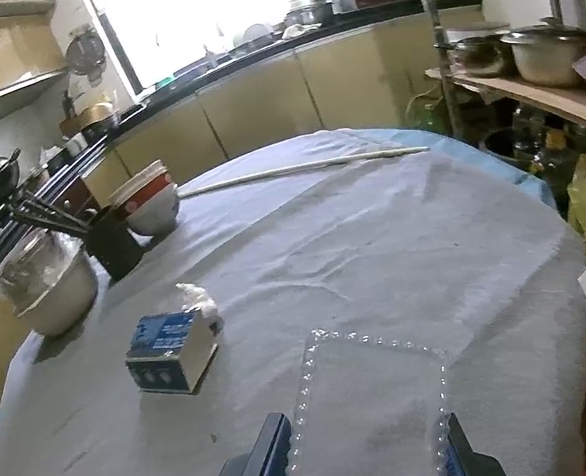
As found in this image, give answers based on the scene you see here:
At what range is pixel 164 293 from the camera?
19.11 inches

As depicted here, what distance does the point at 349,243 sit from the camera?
40.2 centimetres

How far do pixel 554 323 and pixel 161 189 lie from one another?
585 mm

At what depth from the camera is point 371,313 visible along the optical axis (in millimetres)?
310

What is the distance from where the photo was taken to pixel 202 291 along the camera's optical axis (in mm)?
386

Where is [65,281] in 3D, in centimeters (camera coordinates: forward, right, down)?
(52.8, -36.0, 4.6)

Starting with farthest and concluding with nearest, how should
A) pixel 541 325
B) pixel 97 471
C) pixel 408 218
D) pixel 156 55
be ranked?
pixel 156 55 > pixel 408 218 > pixel 97 471 > pixel 541 325

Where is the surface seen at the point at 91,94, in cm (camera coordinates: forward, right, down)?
(186.7, -115.3, -86.7)

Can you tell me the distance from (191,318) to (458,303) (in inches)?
9.24

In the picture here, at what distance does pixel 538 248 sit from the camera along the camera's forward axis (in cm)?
27.9

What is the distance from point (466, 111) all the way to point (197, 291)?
1.26 meters

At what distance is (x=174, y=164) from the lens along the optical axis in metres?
1.64

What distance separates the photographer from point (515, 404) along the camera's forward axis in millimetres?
191

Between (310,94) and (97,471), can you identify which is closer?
(97,471)

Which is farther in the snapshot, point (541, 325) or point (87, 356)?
point (87, 356)

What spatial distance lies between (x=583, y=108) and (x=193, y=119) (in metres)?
1.42

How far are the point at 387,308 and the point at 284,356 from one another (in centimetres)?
9.5

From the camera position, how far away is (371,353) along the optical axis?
0.11 metres

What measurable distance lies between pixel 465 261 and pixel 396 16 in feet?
4.94

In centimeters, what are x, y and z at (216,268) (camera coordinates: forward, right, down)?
(47.7, -9.7, 3.6)

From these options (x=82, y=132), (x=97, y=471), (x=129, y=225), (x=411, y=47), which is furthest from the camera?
(x=82, y=132)

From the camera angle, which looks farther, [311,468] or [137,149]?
[137,149]

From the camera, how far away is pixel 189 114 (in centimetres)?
155.1
